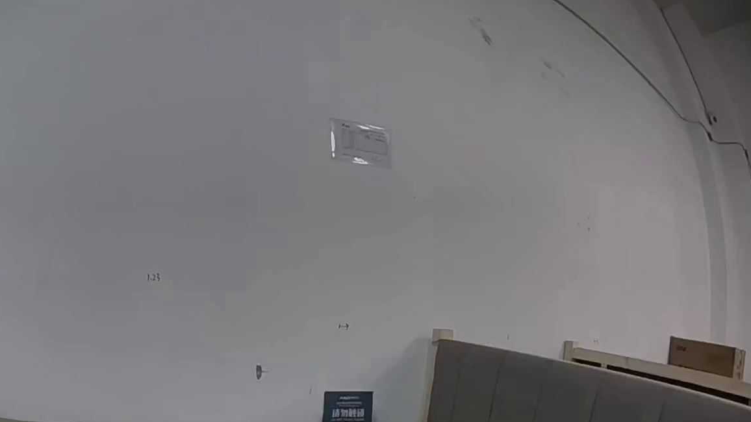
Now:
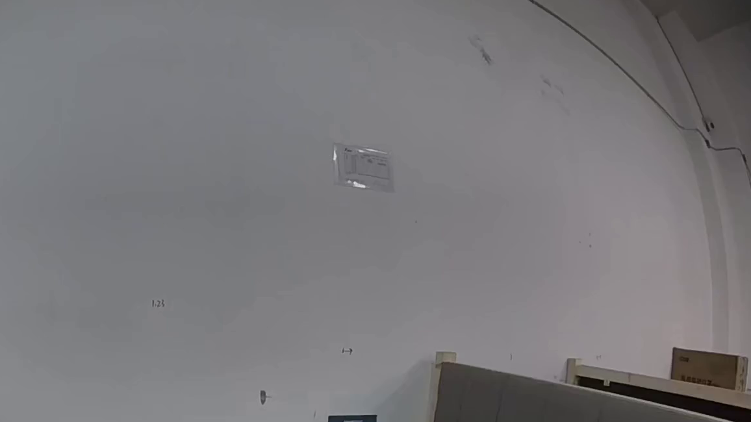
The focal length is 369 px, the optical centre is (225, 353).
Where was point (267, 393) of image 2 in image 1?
[263, 367]
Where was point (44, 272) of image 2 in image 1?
[39, 247]
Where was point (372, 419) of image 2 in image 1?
[368, 396]
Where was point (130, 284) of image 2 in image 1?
[126, 258]
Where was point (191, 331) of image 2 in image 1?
[186, 305]
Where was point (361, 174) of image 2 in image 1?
[359, 149]
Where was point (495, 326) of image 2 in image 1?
[492, 305]
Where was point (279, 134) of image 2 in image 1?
[276, 109]
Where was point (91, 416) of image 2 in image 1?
[87, 391]
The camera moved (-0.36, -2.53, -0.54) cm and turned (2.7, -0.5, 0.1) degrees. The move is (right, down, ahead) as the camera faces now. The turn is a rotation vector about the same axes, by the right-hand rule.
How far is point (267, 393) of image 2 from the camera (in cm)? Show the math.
Same point in image 1: (263, 367)
Lens distortion: small
With the camera's turn undone = (263, 367) rotated by (-2.7, 0.5, -0.1) degrees = (266, 384)
Parallax in y = 384 - 393 = -9 px, too small to triangulate
Depth by eye ≈ 115.5 cm
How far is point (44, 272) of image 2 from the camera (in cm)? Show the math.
Same point in image 1: (39, 247)
Lens distortion: too large to triangulate
Depth by eye ≈ 109.1 cm
